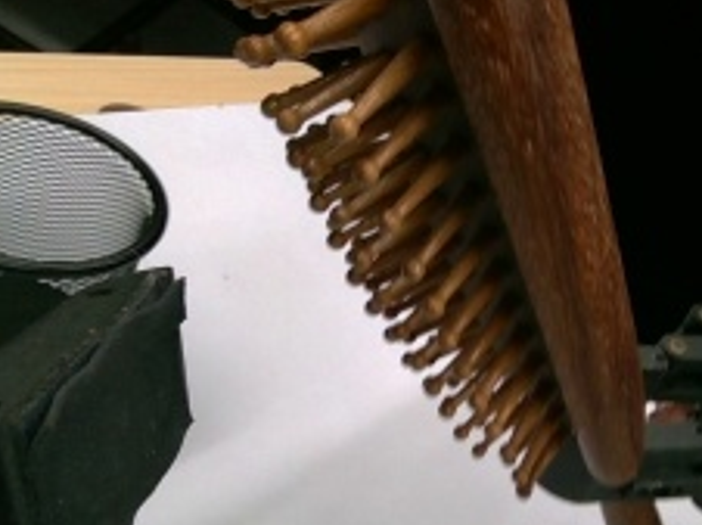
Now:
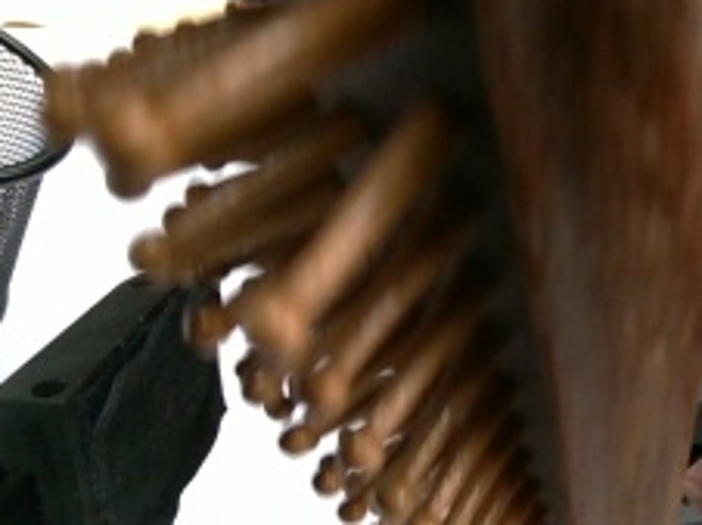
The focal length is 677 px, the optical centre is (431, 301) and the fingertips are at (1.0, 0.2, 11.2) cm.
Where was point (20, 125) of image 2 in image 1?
[121, 221]
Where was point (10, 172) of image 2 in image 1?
[112, 264]
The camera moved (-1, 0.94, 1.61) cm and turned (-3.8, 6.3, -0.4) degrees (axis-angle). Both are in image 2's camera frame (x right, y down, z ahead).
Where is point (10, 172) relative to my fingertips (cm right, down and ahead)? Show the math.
Match in image 1: (112, 264)
Lens distortion: small
Without the rotation = (112, 264) rotated by (3.8, -6.3, 0.4) degrees = (14, 212)
Parallax in y = 212 − 172 = 40 px
Pixels from centre = 212 − 301 = -89 px
Depth = (focal length × move down − pixels from centre × move ahead) ÷ parallax = (677 × 0.94 − (-89) × 1.61) ÷ 40 = (636.38 − (-143.29)) ÷ 40 = 779.67 ÷ 40 = 19.5 cm
Right of the camera ≈ -12.3 cm
Down from the camera ≈ -3.8 cm
Offset = (right, down, depth) − fingertips = (-12.3, -3.8, 19.5) − (1.0, 0.2, 11.2) = (-13.3, -4.0, 8.3) cm
Is that point where the fingertips would close? no
